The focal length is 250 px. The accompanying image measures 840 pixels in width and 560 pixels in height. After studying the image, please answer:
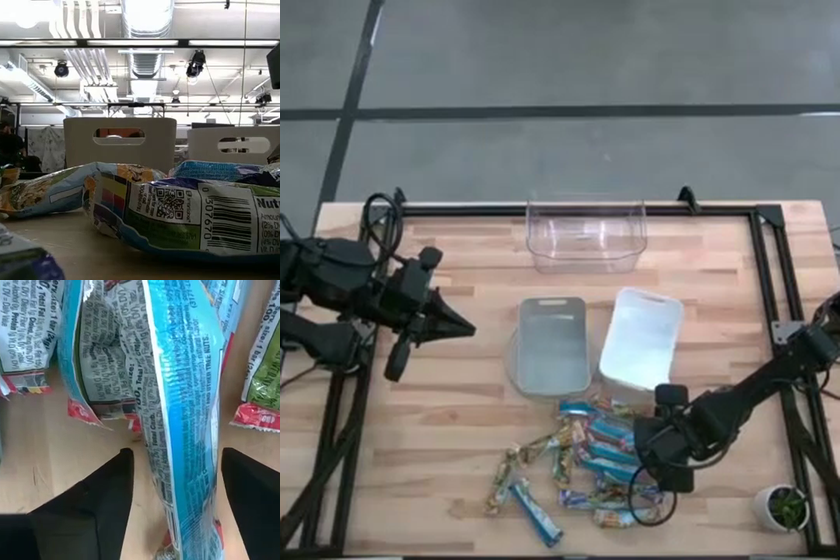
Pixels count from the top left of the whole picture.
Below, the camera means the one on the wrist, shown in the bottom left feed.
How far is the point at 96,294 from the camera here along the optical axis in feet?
0.242

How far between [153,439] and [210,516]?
0.037m

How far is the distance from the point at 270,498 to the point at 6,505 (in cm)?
11.1

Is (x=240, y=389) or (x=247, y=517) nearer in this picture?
(x=247, y=517)

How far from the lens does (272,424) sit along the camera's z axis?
102 mm

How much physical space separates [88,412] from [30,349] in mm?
29

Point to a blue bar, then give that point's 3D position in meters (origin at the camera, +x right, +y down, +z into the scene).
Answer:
[179, 413], at (0.010, -0.002, 0.064)

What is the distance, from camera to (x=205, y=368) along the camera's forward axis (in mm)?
66

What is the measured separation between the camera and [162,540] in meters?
0.117

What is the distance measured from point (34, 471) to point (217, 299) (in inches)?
4.05

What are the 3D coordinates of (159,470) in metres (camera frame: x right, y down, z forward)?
(0.006, 0.014, 0.072)

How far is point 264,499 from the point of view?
0.229 ft

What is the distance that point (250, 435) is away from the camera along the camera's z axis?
0.108 metres

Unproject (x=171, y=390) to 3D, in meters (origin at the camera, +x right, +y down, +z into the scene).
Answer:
(0.008, -0.007, 0.062)

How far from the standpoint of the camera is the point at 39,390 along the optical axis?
3.77 inches

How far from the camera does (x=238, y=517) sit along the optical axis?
0.287 feet

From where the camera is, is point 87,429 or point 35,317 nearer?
point 35,317
